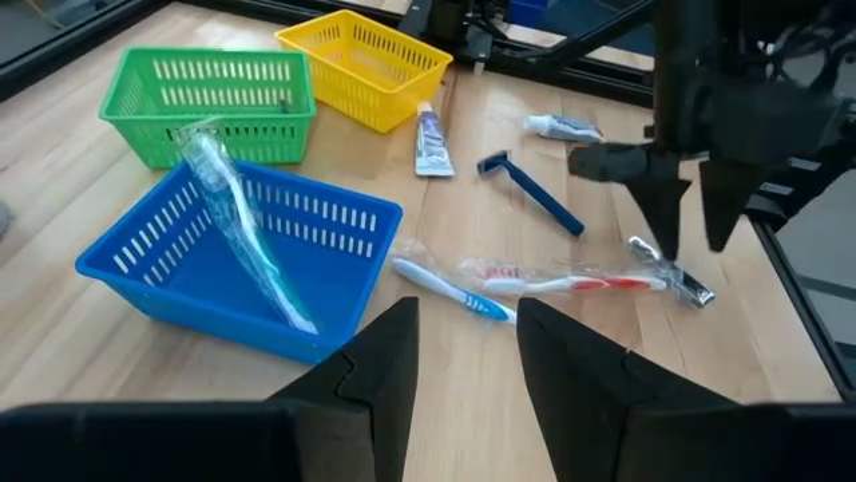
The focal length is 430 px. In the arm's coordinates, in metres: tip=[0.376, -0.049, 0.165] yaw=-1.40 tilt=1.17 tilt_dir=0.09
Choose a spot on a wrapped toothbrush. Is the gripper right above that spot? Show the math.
Wrapped toothbrush: at (242, 221)
Spot straight below the gripper: below the image
Gap right in the image ~ -0.114 m
Gap up in the image ~ 0.144 m
Image right, in the arm's axes = (cos(yaw), sin(yaw)) = (cos(-1.40), sin(-1.40)) = (0.170, -0.985)
Image up, in the arm's axes = (-sin(yaw), cos(yaw)) = (0.985, 0.170)
Move = gap right * image right + gap up * image up = -0.114 * (0.170, -0.985) + 0.144 * (0.985, 0.170) = (0.122, 0.137) m
New position = tip + move = (0.376, -0.049) + (0.122, 0.137) = (0.498, 0.088) m
Distance to move = sqrt(0.122**2 + 0.137**2) = 0.183 m
Lined up (within 0.02 m)? 0.183 >= 0.02, so no
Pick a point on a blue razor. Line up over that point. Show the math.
Blue razor: at (535, 194)
Spot straight below the gripper: below the image
Gap right in the image ~ 0.110 m
Gap up in the image ~ 0.256 m
Image right, in the arm's axes = (cos(yaw), sin(yaw)) = (cos(-1.40), sin(-1.40)) = (0.170, -0.985)
Image up, in the arm's axes = (-sin(yaw), cos(yaw)) = (0.985, 0.170)
Move = gap right * image right + gap up * image up = 0.110 * (0.170, -0.985) + 0.256 * (0.985, 0.170) = (0.271, -0.065) m
New position = tip + move = (0.376, -0.049) + (0.271, -0.065) = (0.647, -0.114) m
Distance to move = sqrt(0.271**2 + (-0.065)**2) = 0.279 m
Lined up already (within 0.02 m)? 0.279 >= 0.02, so no
